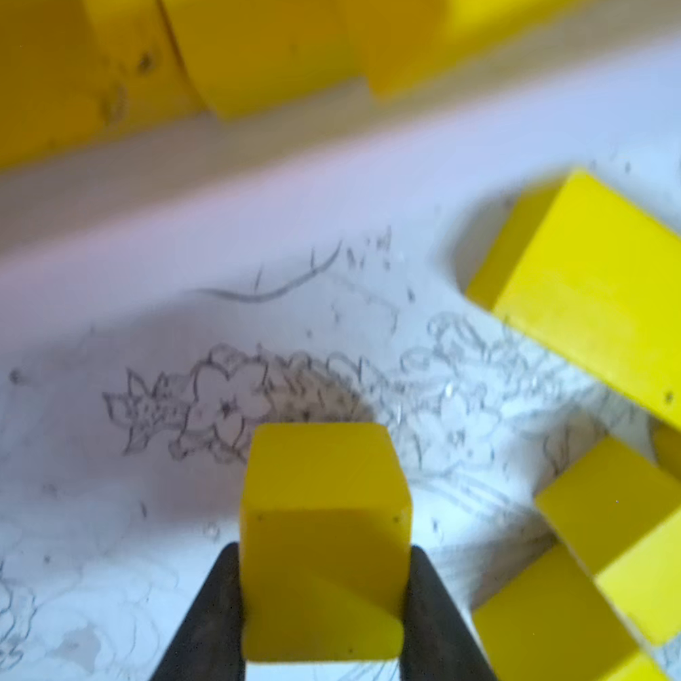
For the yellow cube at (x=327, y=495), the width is 29 millimetres.
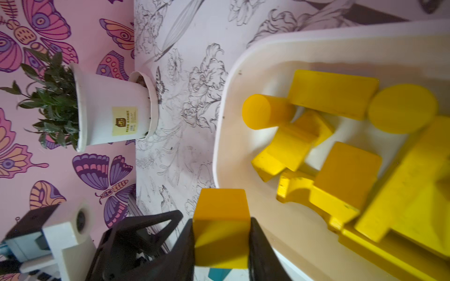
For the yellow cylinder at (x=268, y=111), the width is 25 millimetres.
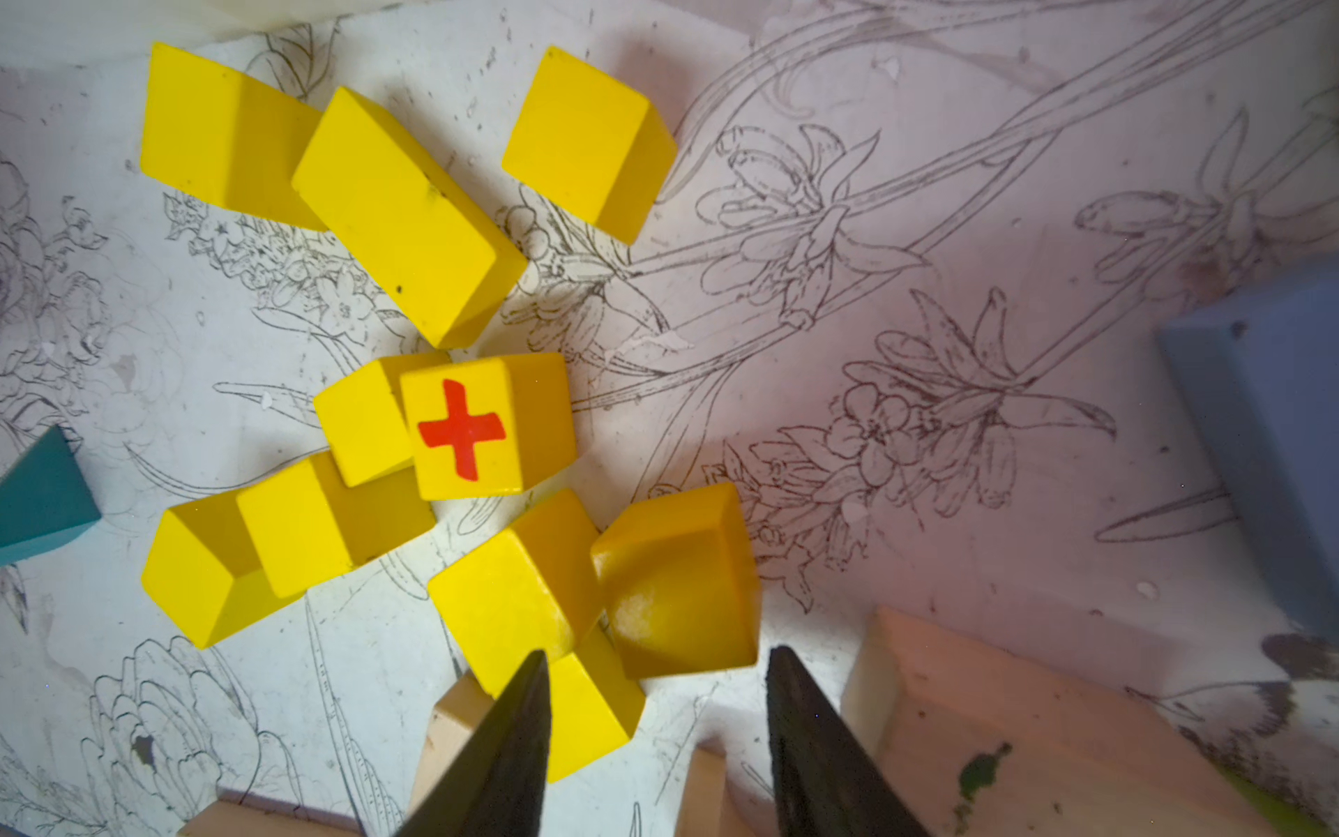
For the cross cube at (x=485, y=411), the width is 38 millimetres.
